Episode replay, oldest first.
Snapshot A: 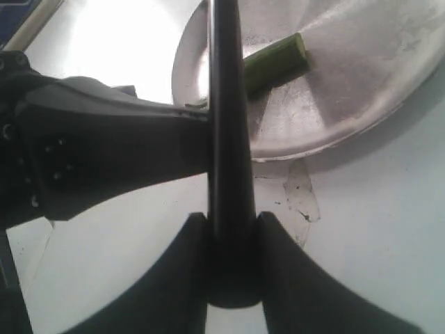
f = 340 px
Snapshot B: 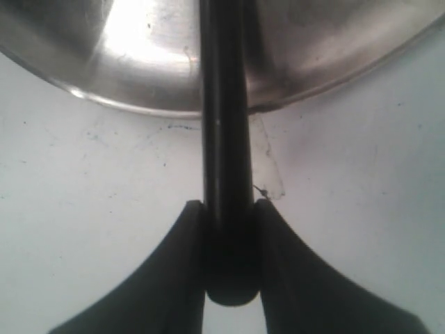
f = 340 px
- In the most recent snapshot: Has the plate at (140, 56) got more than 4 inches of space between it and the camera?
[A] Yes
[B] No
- A
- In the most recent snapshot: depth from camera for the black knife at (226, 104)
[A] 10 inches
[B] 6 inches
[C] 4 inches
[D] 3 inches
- C
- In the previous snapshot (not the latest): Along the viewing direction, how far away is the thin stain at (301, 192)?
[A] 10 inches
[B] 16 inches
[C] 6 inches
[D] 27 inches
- A
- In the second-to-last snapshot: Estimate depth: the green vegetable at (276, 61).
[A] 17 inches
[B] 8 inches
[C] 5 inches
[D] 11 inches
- D
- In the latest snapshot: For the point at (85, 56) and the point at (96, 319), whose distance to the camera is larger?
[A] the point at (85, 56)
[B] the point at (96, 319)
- A
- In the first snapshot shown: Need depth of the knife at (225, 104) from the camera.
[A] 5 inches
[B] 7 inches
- A
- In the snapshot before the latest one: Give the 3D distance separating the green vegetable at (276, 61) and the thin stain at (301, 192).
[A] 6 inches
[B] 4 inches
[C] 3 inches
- B
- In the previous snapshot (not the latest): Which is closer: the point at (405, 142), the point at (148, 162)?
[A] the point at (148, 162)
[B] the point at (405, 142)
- A
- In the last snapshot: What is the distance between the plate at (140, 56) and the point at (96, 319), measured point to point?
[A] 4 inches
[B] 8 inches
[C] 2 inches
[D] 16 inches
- A
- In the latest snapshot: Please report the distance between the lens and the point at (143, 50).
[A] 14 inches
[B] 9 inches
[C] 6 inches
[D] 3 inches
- C
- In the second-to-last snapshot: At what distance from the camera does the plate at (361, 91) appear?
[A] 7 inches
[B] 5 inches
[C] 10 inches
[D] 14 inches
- C
